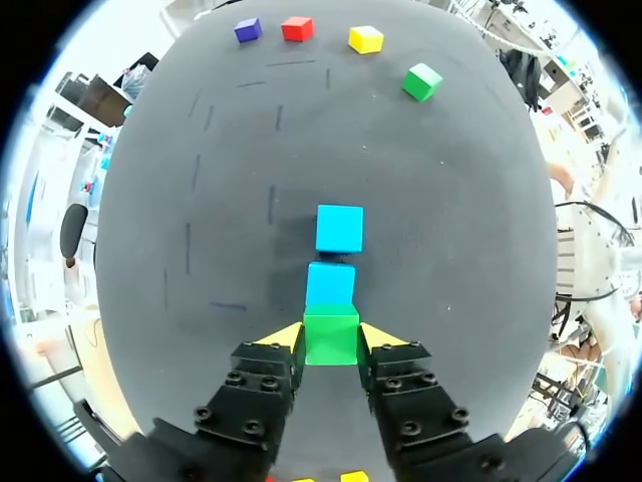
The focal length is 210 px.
The distance between the lens and the green cube at [332, 330] is 99 millimetres.
In this photo, of the spot at [350, 294] and the spot at [305, 409], the more distant one is the spot at [305, 409].
In camera coordinates, the spot at [328, 168] has a depth of 169 millimetres.
The spot at [236, 327] is at a depth of 161 millimetres.
